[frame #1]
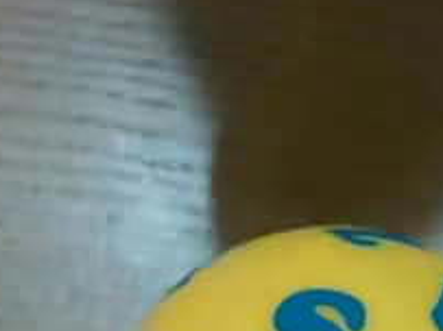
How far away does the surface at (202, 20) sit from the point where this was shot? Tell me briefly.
That's 0.119m.
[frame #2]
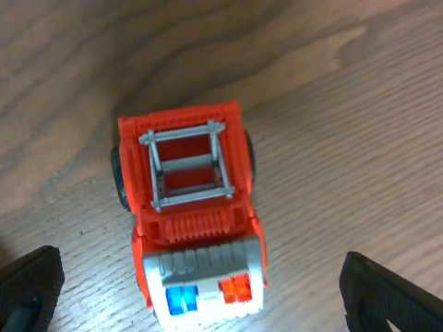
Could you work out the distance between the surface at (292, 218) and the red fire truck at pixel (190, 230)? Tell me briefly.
It's about 0.089m.
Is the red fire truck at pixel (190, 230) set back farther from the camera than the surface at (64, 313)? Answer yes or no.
No
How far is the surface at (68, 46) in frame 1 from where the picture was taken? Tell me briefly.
The surface at (68, 46) in frame 1 sits about 0.124m away.
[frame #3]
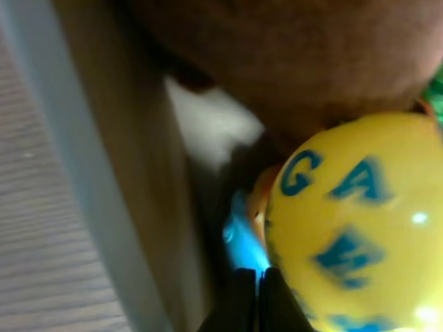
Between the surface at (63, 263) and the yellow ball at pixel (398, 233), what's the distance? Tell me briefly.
Roughly 0.159m in a straight line.
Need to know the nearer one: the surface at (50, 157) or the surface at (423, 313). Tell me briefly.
The surface at (423, 313) is closer to the camera.
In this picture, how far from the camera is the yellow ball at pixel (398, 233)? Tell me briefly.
0.066m, roughly.
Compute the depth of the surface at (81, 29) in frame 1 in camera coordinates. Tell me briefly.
Roughly 0.122m.
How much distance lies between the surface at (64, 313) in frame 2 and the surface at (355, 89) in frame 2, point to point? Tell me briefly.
Estimated: 0.204m.
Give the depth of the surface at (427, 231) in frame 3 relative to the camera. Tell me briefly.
0.065m, roughly.
